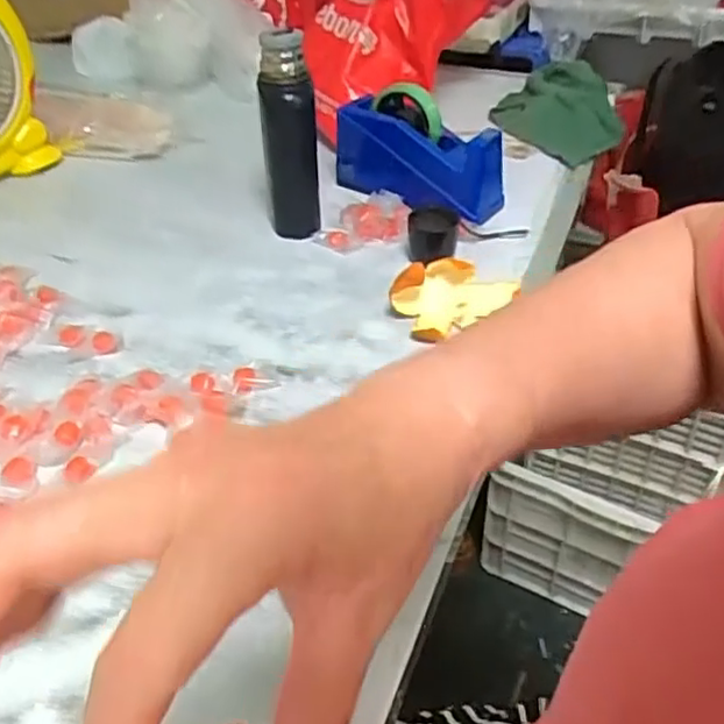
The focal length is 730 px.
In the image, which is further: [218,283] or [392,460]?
[218,283]

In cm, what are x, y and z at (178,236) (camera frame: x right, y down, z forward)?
(-20.9, -14.2, 83.4)

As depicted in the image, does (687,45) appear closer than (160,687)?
No

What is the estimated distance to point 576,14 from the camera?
48.07 inches

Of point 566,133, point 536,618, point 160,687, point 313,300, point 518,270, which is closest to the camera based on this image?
point 160,687

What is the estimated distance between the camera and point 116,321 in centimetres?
70.3

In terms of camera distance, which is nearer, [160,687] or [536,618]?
[160,687]

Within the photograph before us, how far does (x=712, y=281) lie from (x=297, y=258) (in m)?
0.53

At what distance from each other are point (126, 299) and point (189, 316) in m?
0.07

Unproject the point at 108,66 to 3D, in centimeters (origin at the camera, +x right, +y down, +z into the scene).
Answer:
(-45.2, -52.7, 130.9)

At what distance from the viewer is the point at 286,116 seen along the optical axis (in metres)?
0.75

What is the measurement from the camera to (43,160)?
0.99 meters

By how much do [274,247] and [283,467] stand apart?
65.0 cm

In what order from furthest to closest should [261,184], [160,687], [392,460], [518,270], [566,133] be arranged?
[566,133], [261,184], [518,270], [392,460], [160,687]

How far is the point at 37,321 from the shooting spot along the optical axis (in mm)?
703

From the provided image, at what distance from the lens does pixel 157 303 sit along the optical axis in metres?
0.73

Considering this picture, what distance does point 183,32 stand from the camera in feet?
3.96

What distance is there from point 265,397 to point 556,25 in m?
0.93

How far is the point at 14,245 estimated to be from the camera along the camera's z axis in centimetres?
80.9

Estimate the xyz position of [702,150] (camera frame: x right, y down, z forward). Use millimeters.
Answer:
(378, -234, 813)

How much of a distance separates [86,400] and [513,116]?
713mm

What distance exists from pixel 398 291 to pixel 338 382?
10.4 centimetres

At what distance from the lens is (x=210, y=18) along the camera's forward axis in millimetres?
1218
